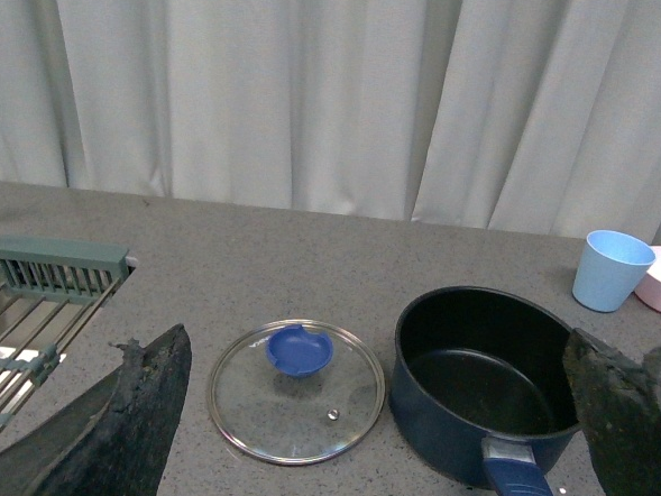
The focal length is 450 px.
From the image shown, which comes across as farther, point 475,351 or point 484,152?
point 484,152

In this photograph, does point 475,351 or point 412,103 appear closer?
point 475,351

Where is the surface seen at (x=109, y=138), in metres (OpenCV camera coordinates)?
(-0.346, -0.171, 0.704)

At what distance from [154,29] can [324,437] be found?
22.84 inches

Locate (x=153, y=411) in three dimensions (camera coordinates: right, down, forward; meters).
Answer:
(-0.032, 0.029, 0.080)

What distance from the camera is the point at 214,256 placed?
0.614 meters

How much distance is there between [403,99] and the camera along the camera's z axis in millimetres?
621

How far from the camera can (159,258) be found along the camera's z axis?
604 mm

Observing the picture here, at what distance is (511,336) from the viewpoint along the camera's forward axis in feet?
1.437

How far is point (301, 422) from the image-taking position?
15.58 inches

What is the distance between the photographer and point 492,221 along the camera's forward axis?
0.713 m

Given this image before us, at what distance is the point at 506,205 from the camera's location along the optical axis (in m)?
0.693

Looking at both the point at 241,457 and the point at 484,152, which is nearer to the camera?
the point at 241,457

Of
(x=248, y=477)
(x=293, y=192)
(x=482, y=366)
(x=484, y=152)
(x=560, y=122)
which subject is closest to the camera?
(x=248, y=477)

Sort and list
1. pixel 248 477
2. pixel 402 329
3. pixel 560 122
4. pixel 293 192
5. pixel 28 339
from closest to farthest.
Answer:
1. pixel 248 477
2. pixel 402 329
3. pixel 28 339
4. pixel 560 122
5. pixel 293 192

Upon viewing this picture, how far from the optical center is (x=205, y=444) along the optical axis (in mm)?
372

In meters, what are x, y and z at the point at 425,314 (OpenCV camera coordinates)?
(0.093, 0.065, 0.433)

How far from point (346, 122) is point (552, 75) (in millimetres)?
279

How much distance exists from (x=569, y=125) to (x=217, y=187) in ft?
1.747

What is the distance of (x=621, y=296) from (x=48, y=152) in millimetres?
870

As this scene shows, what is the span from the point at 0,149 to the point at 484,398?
82.5cm

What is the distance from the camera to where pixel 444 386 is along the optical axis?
1.416 ft

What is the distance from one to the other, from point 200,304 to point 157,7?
41.0cm
